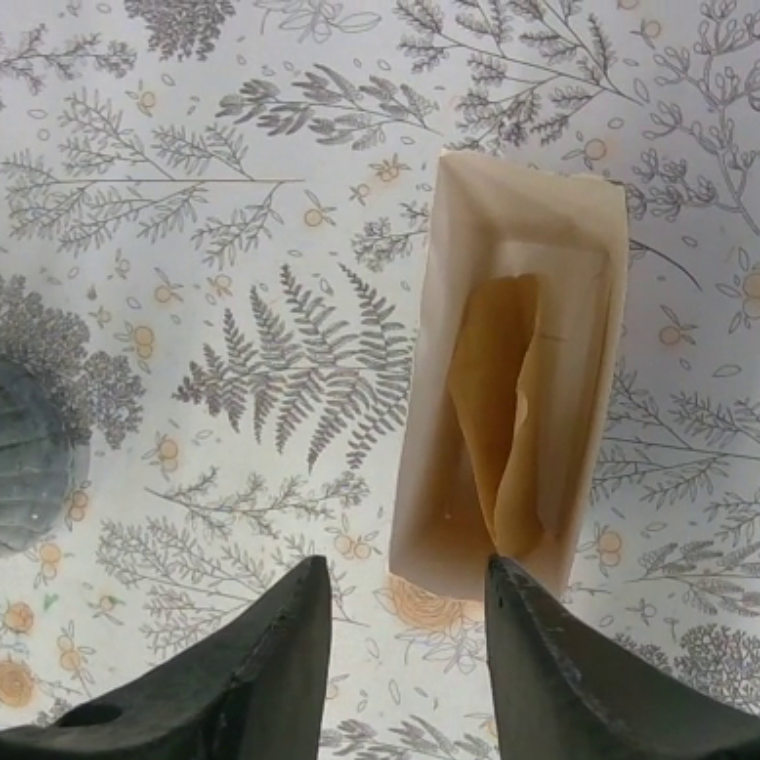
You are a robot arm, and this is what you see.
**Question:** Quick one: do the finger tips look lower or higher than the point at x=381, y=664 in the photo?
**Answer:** The finger tips are higher in the photo.

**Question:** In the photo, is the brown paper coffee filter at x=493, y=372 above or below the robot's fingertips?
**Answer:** In the photo, the brown paper coffee filter at x=493, y=372 is above the robot's fingertips.

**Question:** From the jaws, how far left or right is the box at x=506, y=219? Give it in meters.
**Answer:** Centering the tool tip on the box at x=506, y=219 calls for a sideways translation of 0.042 meters to the right.

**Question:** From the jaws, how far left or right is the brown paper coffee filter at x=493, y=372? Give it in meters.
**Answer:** Centering the tool tip on the brown paper coffee filter at x=493, y=372 calls for a sideways translation of 0.033 meters to the right.

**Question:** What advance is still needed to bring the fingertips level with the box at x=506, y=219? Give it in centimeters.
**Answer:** The forward offset of the box at x=506, y=219 from the gripper's fingertips along the tool axis is 20.6 centimeters.

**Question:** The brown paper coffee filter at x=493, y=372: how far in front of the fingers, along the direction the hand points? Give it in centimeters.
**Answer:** Projected onto the approach axis, the distance from the fingertips to the brown paper coffee filter at x=493, y=372 comes to 13.9 centimeters.

